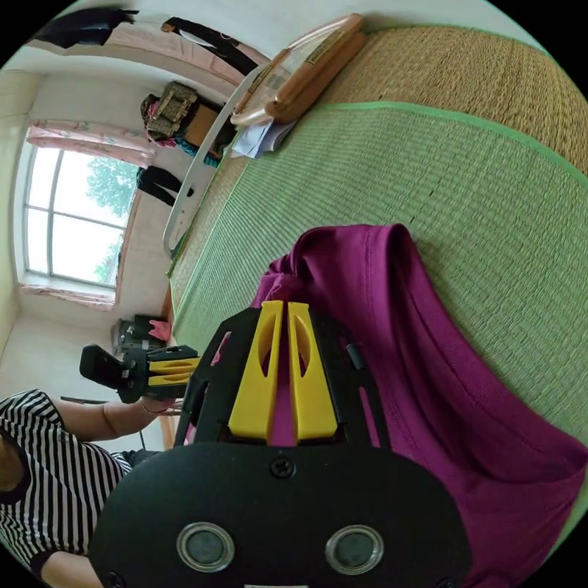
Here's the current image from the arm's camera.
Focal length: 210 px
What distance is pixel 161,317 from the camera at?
414.6 centimeters
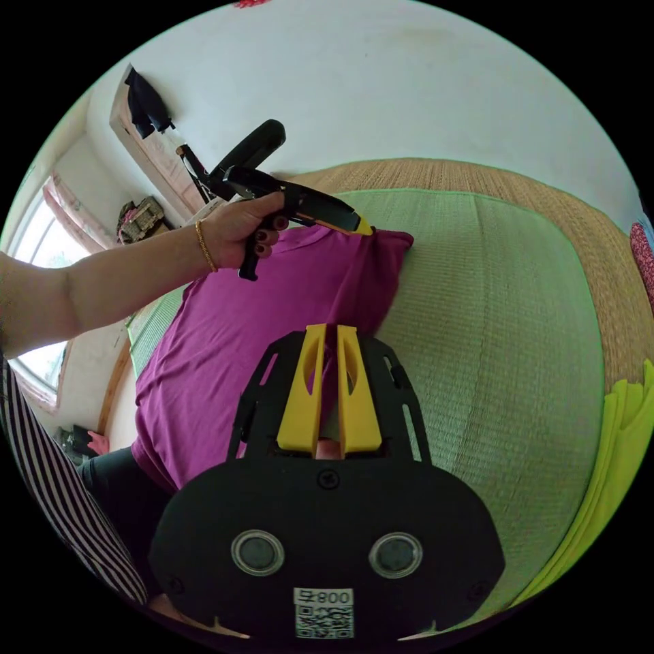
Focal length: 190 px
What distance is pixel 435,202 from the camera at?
36.5 centimeters
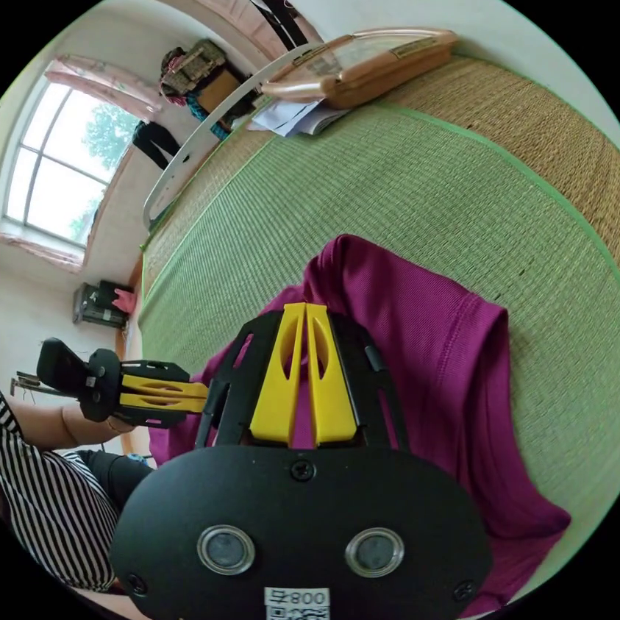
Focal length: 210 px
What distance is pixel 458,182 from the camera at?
19.7 centimeters
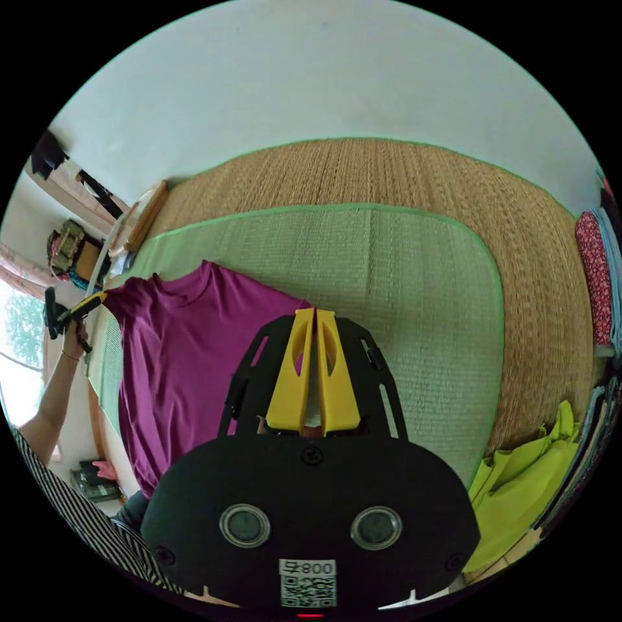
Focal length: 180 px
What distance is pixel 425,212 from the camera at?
29.7 centimeters
